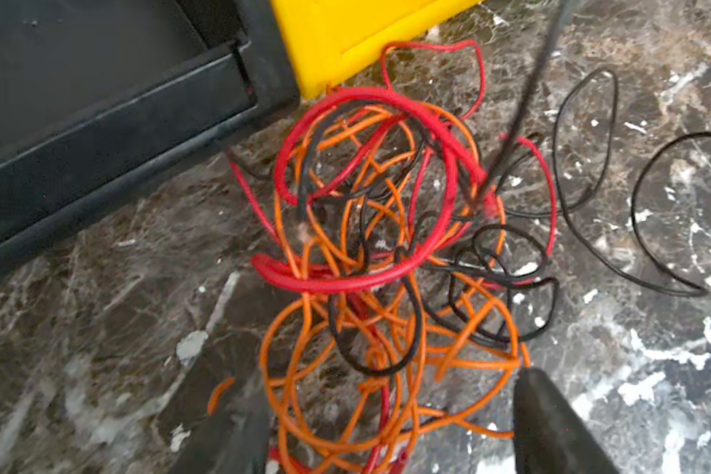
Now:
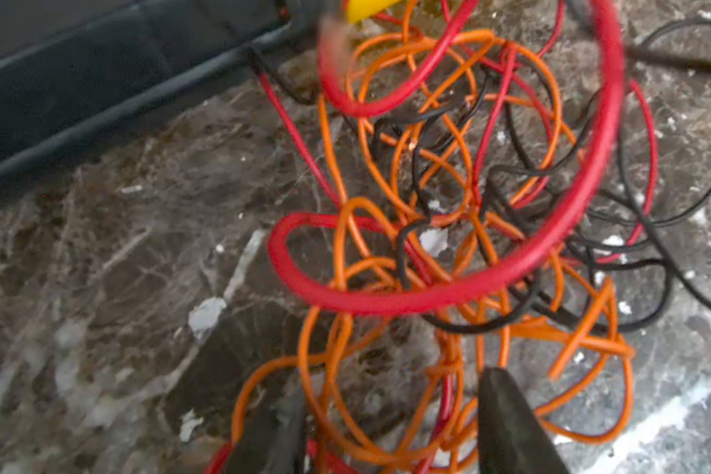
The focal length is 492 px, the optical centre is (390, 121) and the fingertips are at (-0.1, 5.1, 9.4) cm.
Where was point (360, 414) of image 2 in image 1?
[321, 421]
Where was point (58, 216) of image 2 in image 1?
[65, 269]
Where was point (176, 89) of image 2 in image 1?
[168, 161]
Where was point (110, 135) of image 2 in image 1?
[116, 200]
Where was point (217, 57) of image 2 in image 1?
[200, 135]
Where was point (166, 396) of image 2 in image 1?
[159, 414]
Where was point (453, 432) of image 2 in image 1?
[392, 432]
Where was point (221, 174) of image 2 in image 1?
[202, 227]
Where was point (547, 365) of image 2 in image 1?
[472, 372]
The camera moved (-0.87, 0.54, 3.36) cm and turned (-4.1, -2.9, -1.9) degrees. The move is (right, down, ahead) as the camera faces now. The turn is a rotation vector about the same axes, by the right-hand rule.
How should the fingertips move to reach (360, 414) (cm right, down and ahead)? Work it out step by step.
Same point in image 1: (321, 421)
Lens distortion: small, but non-square pixels can throw off triangulation
Depth: about 12.4 cm
Right of the camera: about -0.7 cm
Down from the camera: about 6.9 cm
Offset = (right, down, depth) - fingertips = (-0.7, 6.9, 12.4) - (-0.1, 5.1, 9.4) = (-0.6, 1.8, 3.0) cm
Between the fingers? no
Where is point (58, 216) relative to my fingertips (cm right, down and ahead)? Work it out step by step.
Same point in image 1: (65, 269)
Lens distortion: small
With the camera's turn undone = (65, 269) rotated by (4.1, 2.9, 1.9) degrees = (101, 218)
Parallax in x = 101 - 58 = 43 px
Pixels from centre = 101 - 390 = -289 px
Depth = (focal length * move right - pixels from centre * move ahead) / parallax = (492 * (-0.87) - (-289) * 3.36) / 43 = (-428.04 - (-971.04)) / 43 = 543 / 43 = 12.6 cm
Right of the camera = (x - centre x) * depth / focal length = (58 - 390) * 12.6 / 492 = -8.5 cm
Down from the camera = (y - centre y) * depth / focal length = (216 - 121) * 12.6 / 492 = 2.4 cm
Offset = (right, down, depth) - fingertips = (-8.5, 2.4, 12.6) - (-0.1, 5.1, 9.4) = (-8.4, -2.7, 3.2) cm
Between the fingers? no
